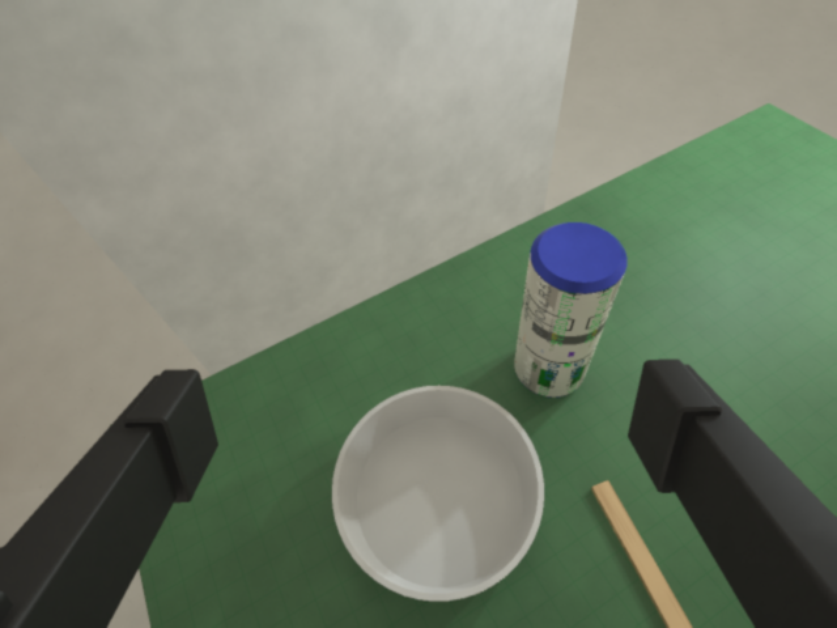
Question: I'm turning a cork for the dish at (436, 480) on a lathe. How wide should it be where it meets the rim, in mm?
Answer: 125 millimetres

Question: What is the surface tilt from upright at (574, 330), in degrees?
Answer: 0 degrees

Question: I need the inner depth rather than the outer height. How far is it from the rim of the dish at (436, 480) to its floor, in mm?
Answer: 31 millimetres

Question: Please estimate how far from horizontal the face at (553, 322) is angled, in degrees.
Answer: 90 degrees

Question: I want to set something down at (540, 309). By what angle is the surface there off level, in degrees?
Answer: 90 degrees

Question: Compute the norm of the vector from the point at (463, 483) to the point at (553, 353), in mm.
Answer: 107 millimetres

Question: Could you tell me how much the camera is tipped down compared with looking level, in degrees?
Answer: 54 degrees

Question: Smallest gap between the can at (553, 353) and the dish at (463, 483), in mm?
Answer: 36 millimetres

